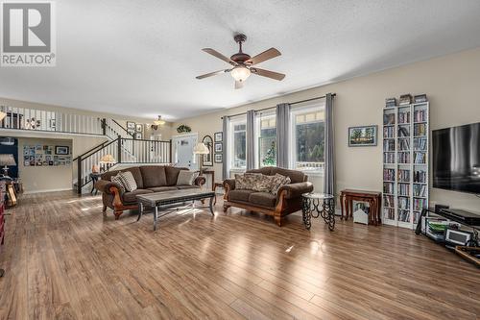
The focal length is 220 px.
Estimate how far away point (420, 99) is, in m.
3.584
